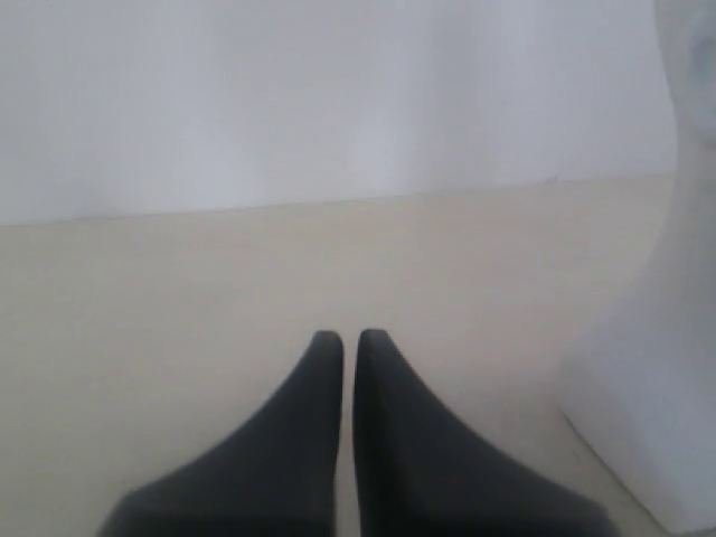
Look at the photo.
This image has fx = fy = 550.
**Not the pixel distance, the real one: how far is the spot at (561, 144) from the spot at (599, 260)? Reply in plain English.**
The distance from the spot at (561, 144) to the spot at (599, 260) is 21 cm.

**When you look at this picture and think about how far things are from the camera, which would you say is nearer, the spot at (528, 148) or the spot at (562, 395)? Reply in plain English.**
From the camera's viewpoint, the closer of the spot at (528, 148) and the spot at (562, 395) is the spot at (562, 395).

**The spot at (97, 151) from the spot at (469, 351), distance? Reply in plain English.**
Measured in 3D, the distance from the spot at (97, 151) to the spot at (469, 351) is 46 cm.

**How far from the camera would you say the spot at (469, 351) is? Reply in plain English.**
Looking through the camera, the spot at (469, 351) is about 40 cm away.

**Is the distance from the camera to the spot at (561, 144) smaller than the distance from the camera to the spot at (599, 260)?**
nope

